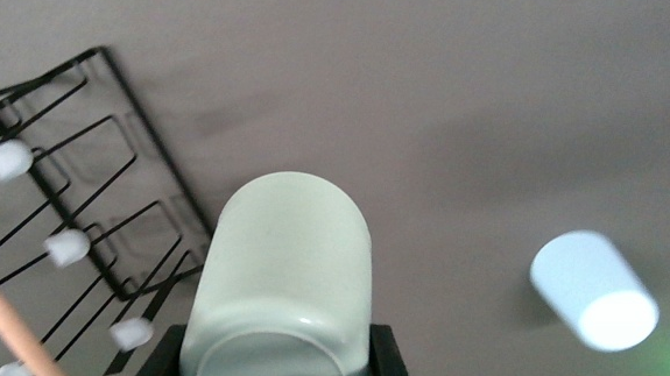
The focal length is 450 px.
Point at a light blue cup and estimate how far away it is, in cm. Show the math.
Position in the image: (597, 291)
Endpoints: (561, 320), (629, 264)
Apparent span = √((629 - 561)² + (320 - 264)²) = 88 px
True span ≈ 7.3 cm
Depth = focal length · true span / apparent span = 450 · 7.3 / 88 = 37.3 cm
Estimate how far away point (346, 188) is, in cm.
41.6
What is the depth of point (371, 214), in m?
0.425
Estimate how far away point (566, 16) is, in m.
0.343
